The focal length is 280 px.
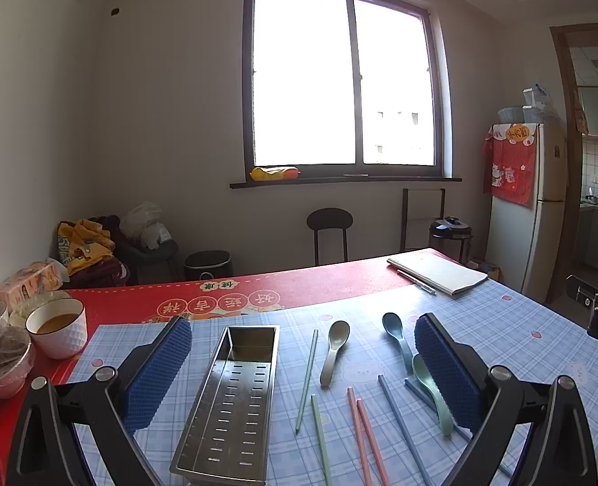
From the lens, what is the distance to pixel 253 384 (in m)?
0.361

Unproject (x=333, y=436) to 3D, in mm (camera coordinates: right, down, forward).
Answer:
(41, 232, 270)

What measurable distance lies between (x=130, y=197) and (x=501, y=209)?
2.365m

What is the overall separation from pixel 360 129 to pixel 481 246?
1378mm

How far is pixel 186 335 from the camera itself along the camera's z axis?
109 millimetres

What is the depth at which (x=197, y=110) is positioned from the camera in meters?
1.212

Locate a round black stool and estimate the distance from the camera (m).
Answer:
[329,219], 1.447 m

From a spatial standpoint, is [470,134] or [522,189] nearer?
[522,189]

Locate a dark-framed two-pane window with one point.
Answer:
[342,73]

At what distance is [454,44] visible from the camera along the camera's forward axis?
142.9 cm

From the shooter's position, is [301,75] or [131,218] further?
[301,75]

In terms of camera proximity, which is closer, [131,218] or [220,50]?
[131,218]

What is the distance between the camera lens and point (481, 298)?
21.27 inches

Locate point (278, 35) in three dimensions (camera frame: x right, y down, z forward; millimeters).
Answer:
(-125, -1248, 1311)

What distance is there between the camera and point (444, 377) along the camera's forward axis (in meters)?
0.079

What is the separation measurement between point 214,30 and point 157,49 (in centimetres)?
32.8

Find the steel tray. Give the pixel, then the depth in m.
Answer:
[231,405], 0.320 m

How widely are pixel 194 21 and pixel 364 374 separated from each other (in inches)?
66.62

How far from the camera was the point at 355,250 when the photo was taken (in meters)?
1.630

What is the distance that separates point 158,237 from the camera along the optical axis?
1095 millimetres
